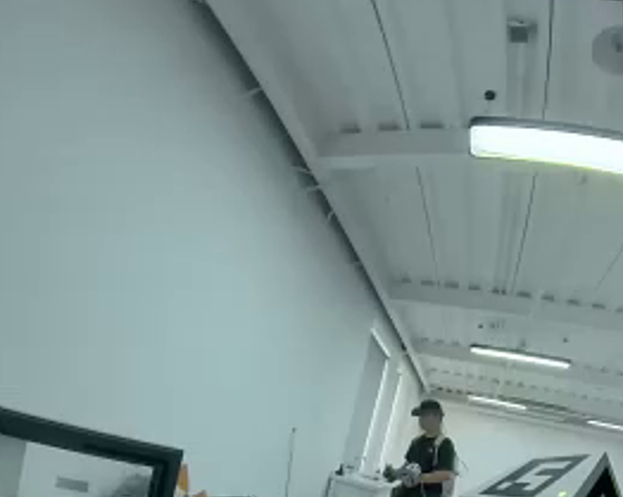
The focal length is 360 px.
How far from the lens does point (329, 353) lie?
2.737 meters

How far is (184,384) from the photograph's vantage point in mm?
1519

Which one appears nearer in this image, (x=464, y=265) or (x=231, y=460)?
(x=231, y=460)

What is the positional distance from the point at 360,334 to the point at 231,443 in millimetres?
1776

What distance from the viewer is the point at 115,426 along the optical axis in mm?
1180

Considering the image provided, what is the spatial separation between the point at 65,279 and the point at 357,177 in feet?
6.317

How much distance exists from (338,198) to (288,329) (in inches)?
37.49

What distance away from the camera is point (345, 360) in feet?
9.825

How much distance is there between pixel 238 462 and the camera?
1.764 m

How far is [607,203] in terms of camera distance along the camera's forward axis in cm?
190.6

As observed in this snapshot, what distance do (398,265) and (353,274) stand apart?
484mm

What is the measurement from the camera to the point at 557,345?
3.280 metres

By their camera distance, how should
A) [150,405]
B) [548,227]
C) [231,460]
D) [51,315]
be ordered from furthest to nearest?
[548,227]
[231,460]
[150,405]
[51,315]

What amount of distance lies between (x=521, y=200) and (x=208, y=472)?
2.472 m

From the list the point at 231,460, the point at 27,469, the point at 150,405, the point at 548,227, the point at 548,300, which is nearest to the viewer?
the point at 27,469

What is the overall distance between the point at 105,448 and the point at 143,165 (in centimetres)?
119.0

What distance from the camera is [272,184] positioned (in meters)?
2.173

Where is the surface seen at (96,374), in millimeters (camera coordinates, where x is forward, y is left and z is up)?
(1161, 798, -406)

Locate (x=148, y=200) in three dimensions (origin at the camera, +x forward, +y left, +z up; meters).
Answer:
(1.452, 0.643, 0.215)

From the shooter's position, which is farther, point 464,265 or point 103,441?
point 464,265

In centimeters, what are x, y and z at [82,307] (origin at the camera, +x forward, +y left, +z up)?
(116.0, 80.5, -15.8)

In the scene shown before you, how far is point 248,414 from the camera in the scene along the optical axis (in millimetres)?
1881

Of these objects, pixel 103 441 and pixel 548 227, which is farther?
pixel 548 227
